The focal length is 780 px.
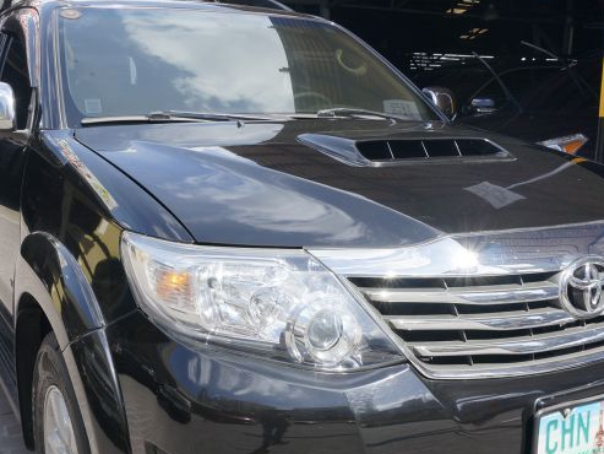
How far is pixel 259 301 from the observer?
1.69 meters

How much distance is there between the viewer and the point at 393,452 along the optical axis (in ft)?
5.42

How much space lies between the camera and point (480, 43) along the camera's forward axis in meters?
25.3

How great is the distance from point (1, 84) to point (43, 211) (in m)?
0.63

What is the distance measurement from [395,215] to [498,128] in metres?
5.28

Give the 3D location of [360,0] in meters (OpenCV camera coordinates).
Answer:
(1.30, -5.07, 18.08)

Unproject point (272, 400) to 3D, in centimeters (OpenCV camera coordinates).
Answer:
(-6, 36, 159)

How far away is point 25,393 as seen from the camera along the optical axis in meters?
2.53

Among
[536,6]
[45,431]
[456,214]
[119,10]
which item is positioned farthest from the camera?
[536,6]

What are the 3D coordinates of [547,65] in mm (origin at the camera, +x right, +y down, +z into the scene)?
(2430, -1594, 8070)

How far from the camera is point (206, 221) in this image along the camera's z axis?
1.80 meters

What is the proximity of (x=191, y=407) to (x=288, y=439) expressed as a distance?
0.21 metres

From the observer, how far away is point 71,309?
1922 millimetres

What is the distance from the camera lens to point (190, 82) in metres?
2.92

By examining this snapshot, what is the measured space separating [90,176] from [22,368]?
797 mm

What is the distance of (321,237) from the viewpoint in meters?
1.78

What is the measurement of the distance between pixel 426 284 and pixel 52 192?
1175mm

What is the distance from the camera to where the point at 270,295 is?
169cm

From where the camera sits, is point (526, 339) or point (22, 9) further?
point (22, 9)

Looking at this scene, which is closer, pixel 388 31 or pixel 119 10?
pixel 119 10

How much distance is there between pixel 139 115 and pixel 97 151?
43 cm

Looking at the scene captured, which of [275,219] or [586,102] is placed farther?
[586,102]

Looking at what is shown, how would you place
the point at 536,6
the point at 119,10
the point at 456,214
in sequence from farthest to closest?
the point at 536,6 → the point at 119,10 → the point at 456,214
